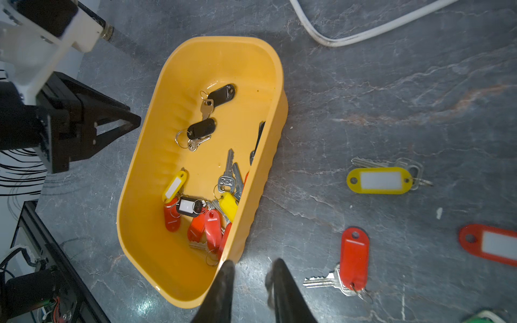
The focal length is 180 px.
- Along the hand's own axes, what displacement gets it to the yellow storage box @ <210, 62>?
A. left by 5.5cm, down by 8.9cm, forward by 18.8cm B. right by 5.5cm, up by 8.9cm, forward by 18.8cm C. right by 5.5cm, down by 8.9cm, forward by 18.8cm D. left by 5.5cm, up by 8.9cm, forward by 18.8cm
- D
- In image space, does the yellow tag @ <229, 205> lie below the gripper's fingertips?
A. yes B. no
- B
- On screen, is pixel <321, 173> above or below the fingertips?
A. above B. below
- A
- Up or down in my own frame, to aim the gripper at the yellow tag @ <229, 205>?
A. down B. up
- A
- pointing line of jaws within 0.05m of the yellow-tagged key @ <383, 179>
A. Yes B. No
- B
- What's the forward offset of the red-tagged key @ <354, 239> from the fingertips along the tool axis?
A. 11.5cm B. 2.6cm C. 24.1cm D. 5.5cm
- D
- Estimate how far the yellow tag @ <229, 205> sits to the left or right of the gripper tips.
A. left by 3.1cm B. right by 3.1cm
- A
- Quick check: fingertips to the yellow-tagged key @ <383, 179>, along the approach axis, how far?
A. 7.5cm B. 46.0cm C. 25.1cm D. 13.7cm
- A
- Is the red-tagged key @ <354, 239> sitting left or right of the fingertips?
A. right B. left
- A
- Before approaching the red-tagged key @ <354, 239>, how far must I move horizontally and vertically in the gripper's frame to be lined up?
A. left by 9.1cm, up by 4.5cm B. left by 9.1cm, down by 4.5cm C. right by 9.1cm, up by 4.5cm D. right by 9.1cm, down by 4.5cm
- D
